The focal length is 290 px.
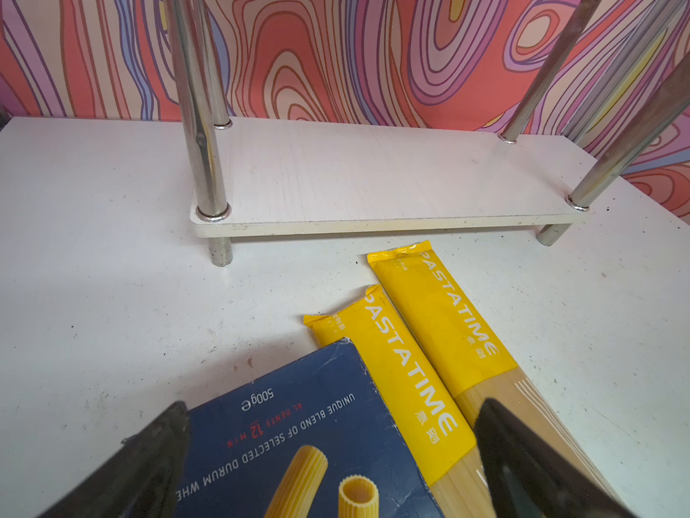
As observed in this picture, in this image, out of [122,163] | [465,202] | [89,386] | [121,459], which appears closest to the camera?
[121,459]

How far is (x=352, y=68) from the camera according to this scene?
532 mm

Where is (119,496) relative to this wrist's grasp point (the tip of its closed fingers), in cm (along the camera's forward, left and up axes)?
(-2.8, 4.8, -0.3)

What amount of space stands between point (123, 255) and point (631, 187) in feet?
2.937

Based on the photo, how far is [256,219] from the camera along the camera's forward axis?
27.1 centimetres

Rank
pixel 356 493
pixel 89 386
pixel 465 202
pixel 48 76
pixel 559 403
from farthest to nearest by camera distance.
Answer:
pixel 48 76, pixel 465 202, pixel 559 403, pixel 89 386, pixel 356 493

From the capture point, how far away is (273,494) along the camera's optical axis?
0.147 meters

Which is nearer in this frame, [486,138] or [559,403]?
[559,403]

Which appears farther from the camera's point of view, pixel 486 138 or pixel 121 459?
pixel 486 138

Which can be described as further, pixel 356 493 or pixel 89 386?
pixel 89 386

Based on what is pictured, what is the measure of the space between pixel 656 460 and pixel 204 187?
1.483ft

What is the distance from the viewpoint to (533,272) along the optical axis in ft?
1.306

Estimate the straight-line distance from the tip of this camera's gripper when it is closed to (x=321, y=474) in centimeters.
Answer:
8.5

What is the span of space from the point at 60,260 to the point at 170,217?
0.108 meters

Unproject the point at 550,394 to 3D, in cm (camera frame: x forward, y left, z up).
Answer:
(29.0, -19.6, -12.1)

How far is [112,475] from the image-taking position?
0.216 feet

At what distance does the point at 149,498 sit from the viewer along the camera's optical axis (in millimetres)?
80

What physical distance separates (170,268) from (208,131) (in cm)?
15.2

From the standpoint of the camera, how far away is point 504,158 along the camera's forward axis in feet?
1.482

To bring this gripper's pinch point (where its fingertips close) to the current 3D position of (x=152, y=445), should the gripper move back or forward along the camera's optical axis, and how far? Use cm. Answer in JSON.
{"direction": "back", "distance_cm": 1.7}

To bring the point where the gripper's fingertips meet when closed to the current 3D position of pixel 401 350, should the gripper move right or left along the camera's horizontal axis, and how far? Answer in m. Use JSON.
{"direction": "right", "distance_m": 0.054}

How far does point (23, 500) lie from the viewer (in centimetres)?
17.3

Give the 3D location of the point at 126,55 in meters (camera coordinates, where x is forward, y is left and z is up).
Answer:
(0.420, 0.335, 0.291)

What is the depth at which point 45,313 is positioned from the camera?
242mm

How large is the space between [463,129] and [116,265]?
718 mm

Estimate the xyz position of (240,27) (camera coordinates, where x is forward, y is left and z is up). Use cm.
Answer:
(44.0, 16.5, 33.9)

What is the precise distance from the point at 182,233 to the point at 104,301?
0.100m
